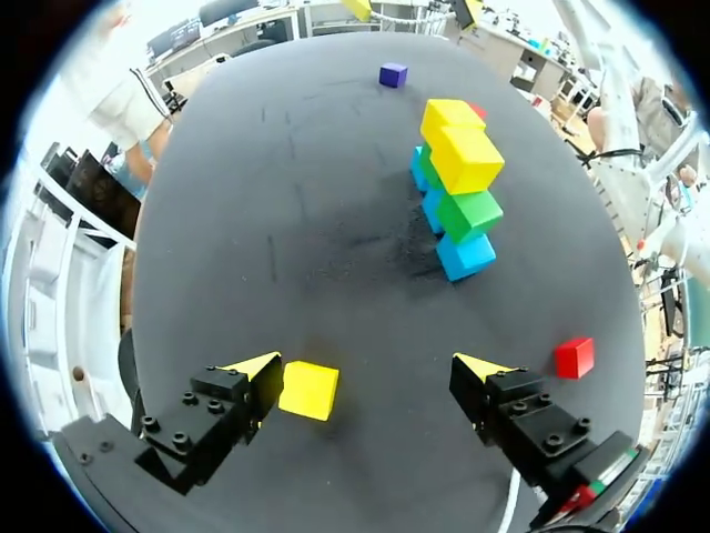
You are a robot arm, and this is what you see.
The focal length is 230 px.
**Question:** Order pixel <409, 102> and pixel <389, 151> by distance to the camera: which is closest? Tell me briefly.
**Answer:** Looks like pixel <389, 151>.

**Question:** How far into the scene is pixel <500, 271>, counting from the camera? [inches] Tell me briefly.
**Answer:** Roughly 7.1 inches from the viewpoint.

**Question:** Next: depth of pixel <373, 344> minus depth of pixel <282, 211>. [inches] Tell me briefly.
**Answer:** Approximately -1.2 inches.

